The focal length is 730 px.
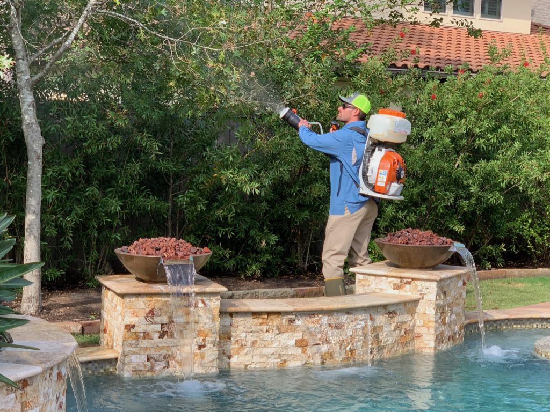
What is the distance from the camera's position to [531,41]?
17.8 m

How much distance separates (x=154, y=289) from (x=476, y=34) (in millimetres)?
7533

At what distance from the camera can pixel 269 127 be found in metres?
9.05

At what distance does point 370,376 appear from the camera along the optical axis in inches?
236

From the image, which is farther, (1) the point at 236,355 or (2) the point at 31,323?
(1) the point at 236,355

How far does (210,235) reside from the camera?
9.11m

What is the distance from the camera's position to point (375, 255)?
9938 millimetres

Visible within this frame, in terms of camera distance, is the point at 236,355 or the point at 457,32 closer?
the point at 236,355

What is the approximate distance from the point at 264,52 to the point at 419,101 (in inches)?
101

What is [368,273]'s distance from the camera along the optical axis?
710 centimetres

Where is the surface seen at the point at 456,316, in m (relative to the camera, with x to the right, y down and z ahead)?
(1.80, 1.09, 7.25)

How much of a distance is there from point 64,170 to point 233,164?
1.86 metres

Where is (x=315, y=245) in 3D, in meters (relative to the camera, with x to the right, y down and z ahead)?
(0.57, 0.56, 10.40)

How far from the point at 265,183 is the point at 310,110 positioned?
4.08 feet

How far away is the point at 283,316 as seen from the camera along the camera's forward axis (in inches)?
239

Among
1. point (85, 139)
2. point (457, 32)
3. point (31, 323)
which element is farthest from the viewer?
point (457, 32)

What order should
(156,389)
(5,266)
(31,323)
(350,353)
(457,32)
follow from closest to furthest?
(5,266) → (31,323) → (156,389) → (350,353) → (457,32)

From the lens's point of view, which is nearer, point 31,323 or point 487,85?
point 31,323

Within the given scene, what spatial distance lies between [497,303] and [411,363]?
2.92 m

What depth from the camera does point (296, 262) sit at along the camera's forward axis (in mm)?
10039

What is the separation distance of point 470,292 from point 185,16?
16.9 ft

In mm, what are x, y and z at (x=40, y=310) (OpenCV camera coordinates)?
(-2241, 1002, 6977)

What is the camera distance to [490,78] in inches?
385
